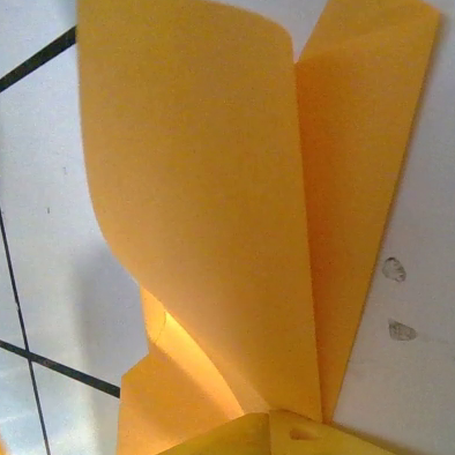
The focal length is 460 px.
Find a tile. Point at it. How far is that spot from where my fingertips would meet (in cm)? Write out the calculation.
Where the fingertips would meet: pixel (269, 437), depth: about 9.3 cm
Tile: pixel (81, 307), depth: about 14.4 cm
Forward = object depth - fingertip depth = 14.4 - 9.3 = 5.1 cm
Right of the fingertips: about -5.8 cm
Down from the fingertips: about -2.2 cm
Straight-line distance = sqrt(forward^2 + right^2 + down^2) = sqrt(5.1^2 + (-5.8)^2 + (-2.2)^2) = 8.0 cm
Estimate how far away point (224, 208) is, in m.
0.067
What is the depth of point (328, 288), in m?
0.075
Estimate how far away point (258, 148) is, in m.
0.065
